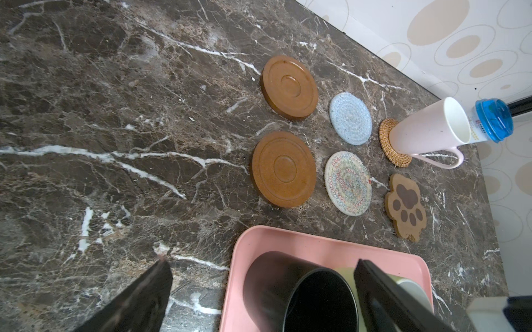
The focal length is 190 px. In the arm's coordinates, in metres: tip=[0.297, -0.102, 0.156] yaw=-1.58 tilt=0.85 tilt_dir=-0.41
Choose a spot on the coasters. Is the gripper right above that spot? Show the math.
Coasters: at (283, 169)
Where the gripper would land: (214, 245)
Offset right in the picture ≈ 0.094 m
Offset up in the picture ≈ 0.097 m
Picture right, in the arm's axes = (cos(yaw), sin(yaw)) = (cos(-1.58), sin(-1.58)) = (-0.009, -1.000)
Picture up, in the arm's axes = (-sin(yaw), cos(yaw)) = (1.000, -0.009)
Move = offset right × picture right + offset up × picture up = 0.094 × (-0.009, -1.000) + 0.097 × (1.000, -0.009) = (0.096, -0.095) m
New position = tip + move = (0.297, -0.102) + (0.096, -0.095) = (0.393, -0.197) m
Length of the move = √(0.096² + (-0.095)²) = 0.135 m
Lined up (within 0.02 m)? 0.135 ≥ 0.02, so no
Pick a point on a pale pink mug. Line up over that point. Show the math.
Pale pink mug: at (426, 129)
Where the gripper would land: (214, 245)
Offset right in the picture ≈ 0.342 m
Offset up in the picture ≈ 0.171 m
Picture right, in the arm's axes = (cos(yaw), sin(yaw)) = (cos(-1.58), sin(-1.58)) = (-0.009, -1.000)
Picture up, in the arm's axes = (-sin(yaw), cos(yaw)) = (1.000, -0.009)
Move = offset right × picture right + offset up × picture up = 0.342 × (-0.009, -1.000) + 0.171 × (1.000, -0.009) = (0.168, -0.344) m
New position = tip + move = (0.297, -0.102) + (0.168, -0.344) = (0.465, -0.446) m
Length of the move = √(0.168² + (-0.344)²) = 0.383 m
Already lined up (within 0.02 m)? 0.383 ≥ 0.02, so no
